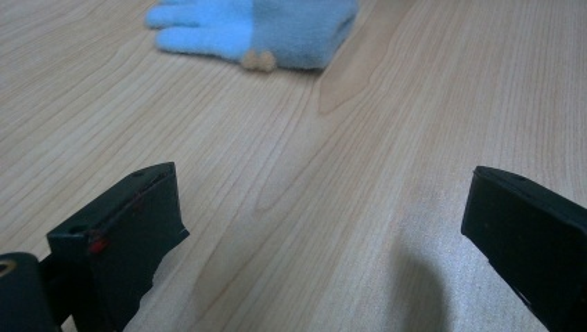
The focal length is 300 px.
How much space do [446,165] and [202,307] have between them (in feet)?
0.368

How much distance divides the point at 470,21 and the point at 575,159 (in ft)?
0.357

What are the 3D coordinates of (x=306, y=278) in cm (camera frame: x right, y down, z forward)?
(0.5, 3.9, 10.5)

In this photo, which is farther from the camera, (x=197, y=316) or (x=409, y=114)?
(x=409, y=114)

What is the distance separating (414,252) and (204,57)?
149mm

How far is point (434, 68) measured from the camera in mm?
167

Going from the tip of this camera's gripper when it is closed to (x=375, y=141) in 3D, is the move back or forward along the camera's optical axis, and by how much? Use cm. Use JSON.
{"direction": "forward", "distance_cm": 2.5}

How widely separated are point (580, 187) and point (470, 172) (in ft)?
0.144

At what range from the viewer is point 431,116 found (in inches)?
5.77

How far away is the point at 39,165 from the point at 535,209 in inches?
7.06

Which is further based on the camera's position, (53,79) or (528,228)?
(53,79)

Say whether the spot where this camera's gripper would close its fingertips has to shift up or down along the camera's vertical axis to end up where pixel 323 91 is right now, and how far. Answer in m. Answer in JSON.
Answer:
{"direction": "up", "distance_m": 0.046}

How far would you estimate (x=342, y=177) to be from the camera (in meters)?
0.128

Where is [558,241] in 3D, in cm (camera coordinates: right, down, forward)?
(5.4, 1.5, 6.1)

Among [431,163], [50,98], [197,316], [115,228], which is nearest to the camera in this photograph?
[115,228]

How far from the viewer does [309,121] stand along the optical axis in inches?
5.72

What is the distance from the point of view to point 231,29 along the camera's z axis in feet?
0.564

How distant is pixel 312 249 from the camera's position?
0.362 feet

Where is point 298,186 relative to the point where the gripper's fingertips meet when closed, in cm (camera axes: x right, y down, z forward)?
(-0.8, 0.1, 1.2)

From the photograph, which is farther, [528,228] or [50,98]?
[50,98]

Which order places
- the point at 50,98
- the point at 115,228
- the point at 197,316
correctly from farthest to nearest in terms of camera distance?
1. the point at 50,98
2. the point at 197,316
3. the point at 115,228

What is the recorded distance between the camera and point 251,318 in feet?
0.320

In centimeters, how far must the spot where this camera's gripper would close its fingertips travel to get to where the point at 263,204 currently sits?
2.4

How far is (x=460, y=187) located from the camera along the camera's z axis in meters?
0.124

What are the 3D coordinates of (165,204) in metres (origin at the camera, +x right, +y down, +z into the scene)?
(-0.034, 0.010, 0.079)

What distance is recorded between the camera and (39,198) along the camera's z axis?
0.123 m
